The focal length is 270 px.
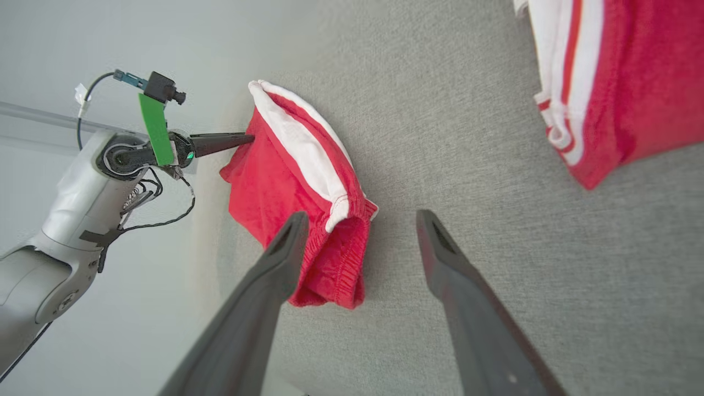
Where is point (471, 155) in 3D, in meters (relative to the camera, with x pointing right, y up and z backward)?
(0.076, 0.026, -0.170)

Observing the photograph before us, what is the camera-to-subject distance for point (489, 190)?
161mm

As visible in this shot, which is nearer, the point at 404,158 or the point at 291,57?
the point at 404,158

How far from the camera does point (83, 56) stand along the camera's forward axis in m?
0.771

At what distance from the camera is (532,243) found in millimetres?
143

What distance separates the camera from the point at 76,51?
2.468ft

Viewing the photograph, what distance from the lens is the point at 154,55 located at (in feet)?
2.569

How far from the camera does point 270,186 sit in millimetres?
324

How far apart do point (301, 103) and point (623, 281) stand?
0.286 meters

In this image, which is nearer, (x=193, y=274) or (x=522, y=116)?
(x=522, y=116)

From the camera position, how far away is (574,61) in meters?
0.107

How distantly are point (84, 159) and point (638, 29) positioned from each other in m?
0.471

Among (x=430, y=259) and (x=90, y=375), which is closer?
(x=430, y=259)

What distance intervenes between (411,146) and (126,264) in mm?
1062

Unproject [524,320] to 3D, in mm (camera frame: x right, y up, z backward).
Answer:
(95, -67, -144)

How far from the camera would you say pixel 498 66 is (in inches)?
6.47

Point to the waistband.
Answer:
(335,264)

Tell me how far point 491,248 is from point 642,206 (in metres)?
0.069
